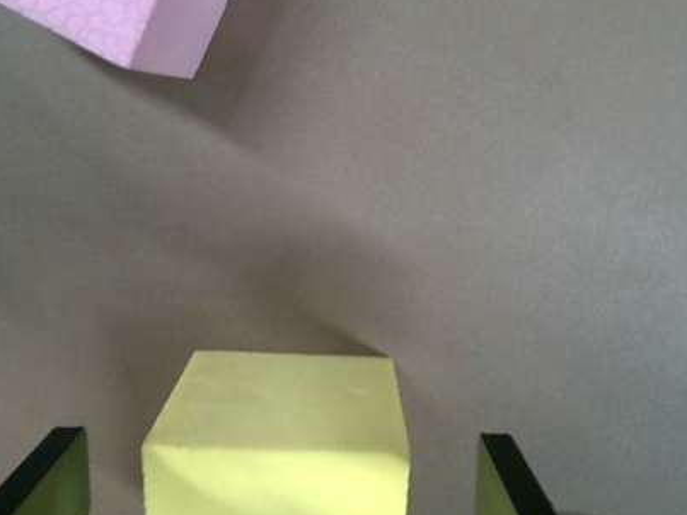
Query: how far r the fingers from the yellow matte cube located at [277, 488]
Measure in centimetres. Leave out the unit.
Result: 1.1
